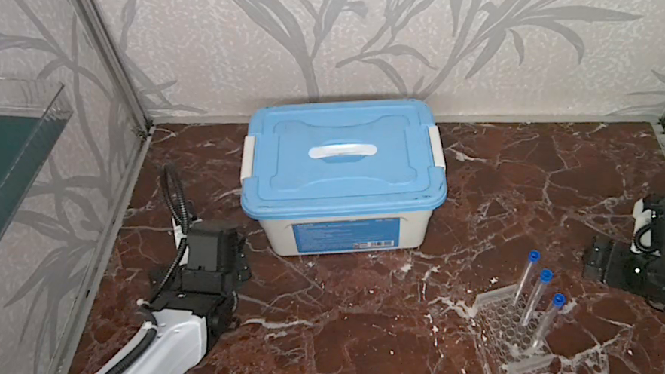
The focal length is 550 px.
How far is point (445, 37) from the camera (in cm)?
112.4
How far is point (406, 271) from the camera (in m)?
1.000
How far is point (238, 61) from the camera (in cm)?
115.9
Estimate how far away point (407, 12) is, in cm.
108.1
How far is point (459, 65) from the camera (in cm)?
117.7
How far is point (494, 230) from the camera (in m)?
1.060
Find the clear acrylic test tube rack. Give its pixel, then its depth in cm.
(523, 349), 90.1 cm
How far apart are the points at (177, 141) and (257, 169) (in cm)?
37.7
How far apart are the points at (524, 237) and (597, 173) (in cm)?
24.2
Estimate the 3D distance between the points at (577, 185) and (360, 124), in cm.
46.8
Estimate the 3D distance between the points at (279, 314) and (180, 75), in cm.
56.7
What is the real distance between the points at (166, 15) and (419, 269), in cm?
68.3
